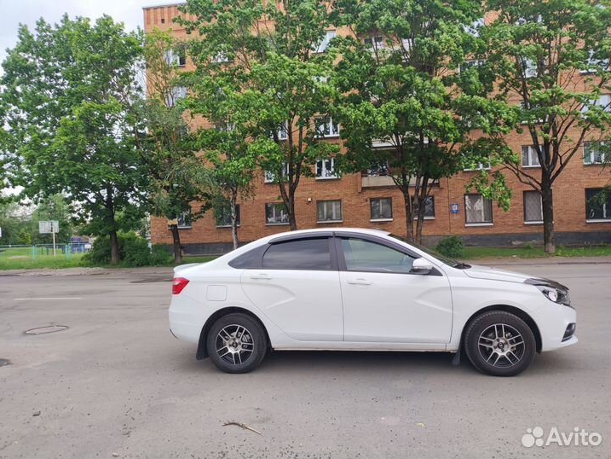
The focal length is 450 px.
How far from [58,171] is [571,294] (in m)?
21.2

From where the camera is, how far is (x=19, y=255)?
3168 centimetres

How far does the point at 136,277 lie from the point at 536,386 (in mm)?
17449

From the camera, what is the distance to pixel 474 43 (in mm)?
17303

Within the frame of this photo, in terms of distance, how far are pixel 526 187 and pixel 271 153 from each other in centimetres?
1901

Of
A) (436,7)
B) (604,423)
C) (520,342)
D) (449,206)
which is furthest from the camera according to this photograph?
(449,206)

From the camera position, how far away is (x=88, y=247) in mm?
30001

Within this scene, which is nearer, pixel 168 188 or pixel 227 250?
pixel 168 188

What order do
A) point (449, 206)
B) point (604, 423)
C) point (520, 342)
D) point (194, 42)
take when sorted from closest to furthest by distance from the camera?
point (604, 423)
point (520, 342)
point (194, 42)
point (449, 206)

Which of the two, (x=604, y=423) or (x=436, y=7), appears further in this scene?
(x=436, y=7)

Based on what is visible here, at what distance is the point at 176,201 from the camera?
23462 millimetres

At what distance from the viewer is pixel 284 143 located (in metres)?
20.3

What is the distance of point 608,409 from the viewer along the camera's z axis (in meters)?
3.94

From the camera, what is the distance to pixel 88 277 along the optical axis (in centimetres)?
2071

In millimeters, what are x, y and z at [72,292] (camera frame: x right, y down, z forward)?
(-7238, 1948, 14094)

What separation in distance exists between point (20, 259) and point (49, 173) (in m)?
12.8

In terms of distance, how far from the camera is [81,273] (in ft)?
74.7

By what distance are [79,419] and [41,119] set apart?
23716mm

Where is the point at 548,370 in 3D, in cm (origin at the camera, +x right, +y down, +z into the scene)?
(267, 155, 499)

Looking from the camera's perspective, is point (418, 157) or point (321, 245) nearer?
point (321, 245)

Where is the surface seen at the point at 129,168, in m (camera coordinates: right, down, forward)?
(-8.98, -3.12, 23.18)

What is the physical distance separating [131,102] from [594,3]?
856 inches

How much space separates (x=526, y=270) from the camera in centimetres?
1645
